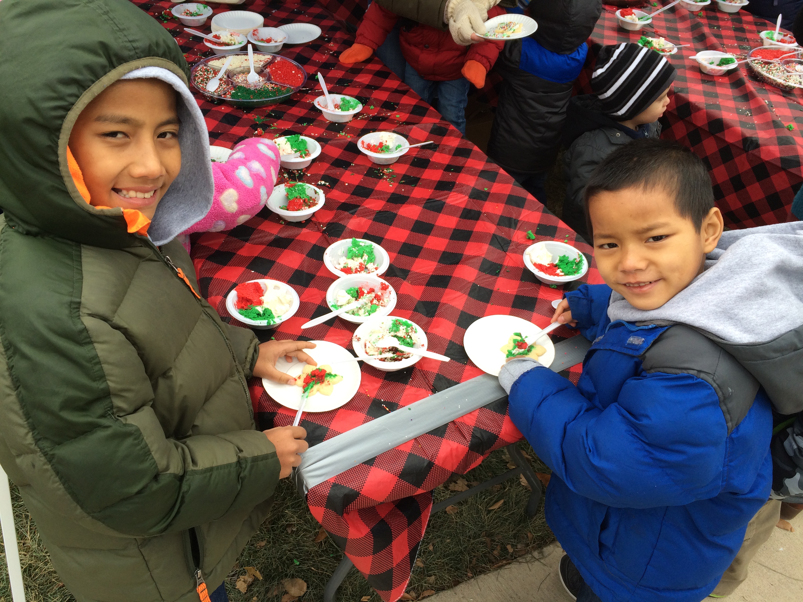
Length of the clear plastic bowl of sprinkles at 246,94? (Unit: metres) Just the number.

0.302

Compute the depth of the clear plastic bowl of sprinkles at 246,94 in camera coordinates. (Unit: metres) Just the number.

1.731

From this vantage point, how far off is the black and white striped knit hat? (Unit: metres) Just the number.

1.666

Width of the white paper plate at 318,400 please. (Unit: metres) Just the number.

0.145

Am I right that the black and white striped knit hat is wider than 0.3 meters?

No.

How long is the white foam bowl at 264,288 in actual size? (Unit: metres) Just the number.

0.122

